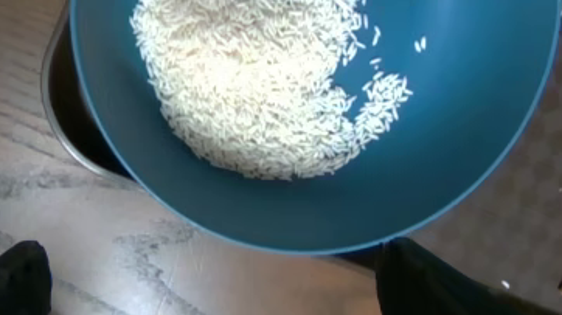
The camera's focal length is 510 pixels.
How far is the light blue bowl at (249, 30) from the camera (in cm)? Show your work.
Actual size: about 19.8 cm
Opposite edges: (72, 30), (558, 30)
Size in the image = 558 - 72 = 486 px
Distance = focal length * actual size / size in the image = 510 * 19.8 / 486 = 20.8 cm
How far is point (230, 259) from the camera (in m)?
0.269
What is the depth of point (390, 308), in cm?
9.1
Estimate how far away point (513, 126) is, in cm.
21.7
